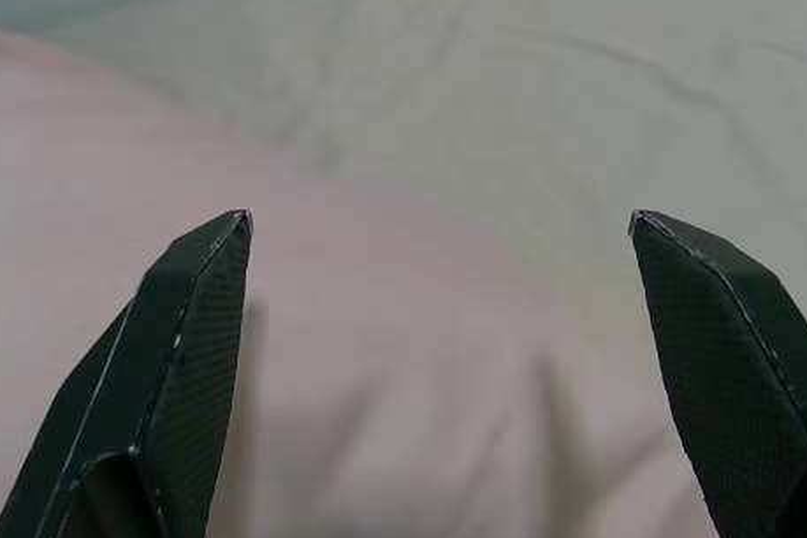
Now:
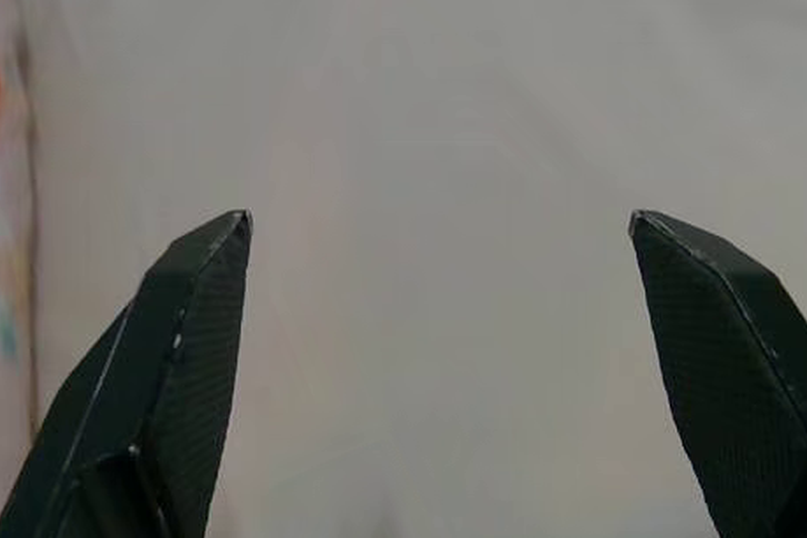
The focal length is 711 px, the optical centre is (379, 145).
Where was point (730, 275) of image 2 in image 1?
on the gripper
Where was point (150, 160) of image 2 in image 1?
hidden
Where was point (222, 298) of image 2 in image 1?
on the gripper
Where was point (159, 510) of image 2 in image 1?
on the gripper
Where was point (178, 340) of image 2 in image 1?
on the gripper
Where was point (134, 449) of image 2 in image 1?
on the gripper
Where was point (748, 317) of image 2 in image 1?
on the gripper
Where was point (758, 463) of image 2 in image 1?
on the gripper
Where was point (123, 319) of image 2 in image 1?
on the gripper
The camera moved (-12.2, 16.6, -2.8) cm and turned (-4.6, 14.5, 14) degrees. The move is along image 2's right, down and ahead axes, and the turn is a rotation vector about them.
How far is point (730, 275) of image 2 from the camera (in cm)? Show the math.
Same point in image 1: it moves with the camera, so can't triangulate
Depth by eye ≈ 8.4 cm
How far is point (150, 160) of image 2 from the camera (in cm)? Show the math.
Same point in image 1: hidden, so can't triangulate
Depth by eye ≈ 47.6 cm
